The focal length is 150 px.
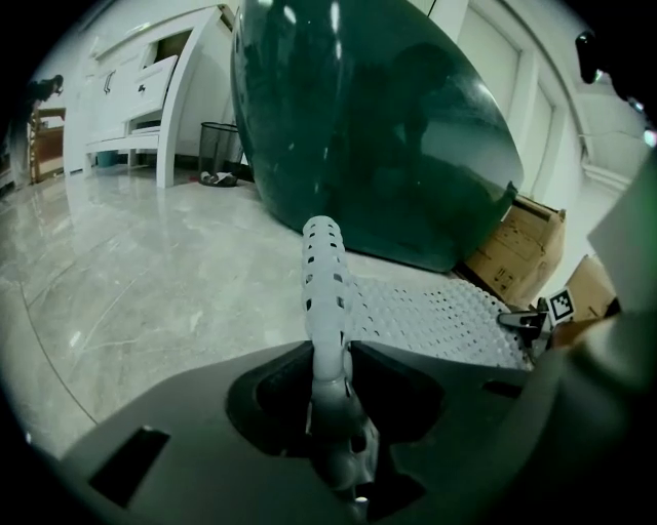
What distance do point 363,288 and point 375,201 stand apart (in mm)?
190

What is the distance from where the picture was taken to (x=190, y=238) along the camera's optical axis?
238 mm

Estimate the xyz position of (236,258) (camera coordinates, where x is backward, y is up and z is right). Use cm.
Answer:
(-24.5, 0.7, -16.2)

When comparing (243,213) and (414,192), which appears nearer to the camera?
(414,192)

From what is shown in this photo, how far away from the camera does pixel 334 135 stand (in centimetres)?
22.7

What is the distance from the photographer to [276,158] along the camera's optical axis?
0.933 feet

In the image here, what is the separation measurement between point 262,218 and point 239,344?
0.359 metres

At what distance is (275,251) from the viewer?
304 mm

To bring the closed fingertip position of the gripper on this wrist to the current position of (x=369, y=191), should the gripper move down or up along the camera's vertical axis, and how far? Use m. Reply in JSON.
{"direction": "up", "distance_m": 0.201}

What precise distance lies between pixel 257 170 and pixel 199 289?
0.314 meters

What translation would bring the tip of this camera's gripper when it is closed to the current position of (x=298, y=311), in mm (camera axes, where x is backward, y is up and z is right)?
(-96, -14, -52)

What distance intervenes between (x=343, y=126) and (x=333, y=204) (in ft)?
0.507

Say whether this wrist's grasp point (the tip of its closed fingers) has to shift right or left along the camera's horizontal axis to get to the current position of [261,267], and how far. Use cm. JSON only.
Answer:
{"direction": "left", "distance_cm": 12.6}

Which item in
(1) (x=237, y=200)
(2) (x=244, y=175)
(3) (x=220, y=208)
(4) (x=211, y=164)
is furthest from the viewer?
(2) (x=244, y=175)

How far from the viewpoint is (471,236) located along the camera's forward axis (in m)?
0.397

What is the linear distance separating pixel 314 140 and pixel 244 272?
26.2 cm

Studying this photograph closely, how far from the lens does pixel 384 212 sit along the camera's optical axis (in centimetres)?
33.1

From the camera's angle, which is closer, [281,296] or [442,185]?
[281,296]

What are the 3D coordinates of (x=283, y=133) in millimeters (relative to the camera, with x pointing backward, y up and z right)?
(-241, 249, -89)

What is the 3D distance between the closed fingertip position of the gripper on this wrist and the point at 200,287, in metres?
0.194

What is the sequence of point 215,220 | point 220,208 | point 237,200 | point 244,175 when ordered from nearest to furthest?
point 215,220 → point 220,208 → point 237,200 → point 244,175

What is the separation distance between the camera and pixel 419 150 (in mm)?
228

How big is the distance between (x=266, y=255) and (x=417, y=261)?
447 millimetres

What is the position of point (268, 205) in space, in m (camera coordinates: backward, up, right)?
(-0.401, 0.160, -0.171)

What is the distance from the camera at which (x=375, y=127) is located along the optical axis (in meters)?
0.208

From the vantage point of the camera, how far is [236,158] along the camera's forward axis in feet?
2.097

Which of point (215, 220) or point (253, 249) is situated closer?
point (253, 249)
